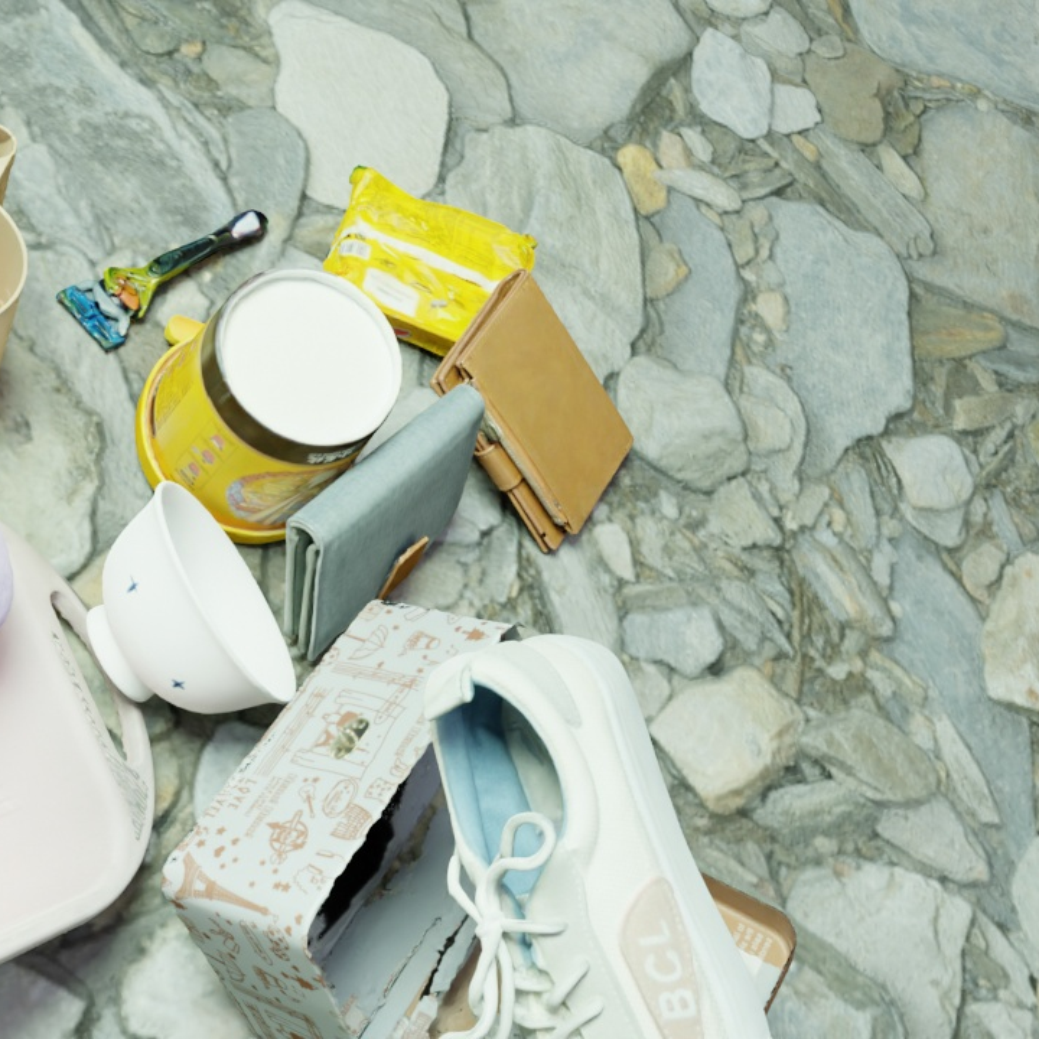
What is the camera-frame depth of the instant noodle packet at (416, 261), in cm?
79.9
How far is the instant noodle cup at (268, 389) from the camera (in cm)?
66.4
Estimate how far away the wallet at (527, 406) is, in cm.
76.2
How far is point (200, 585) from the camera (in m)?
0.587
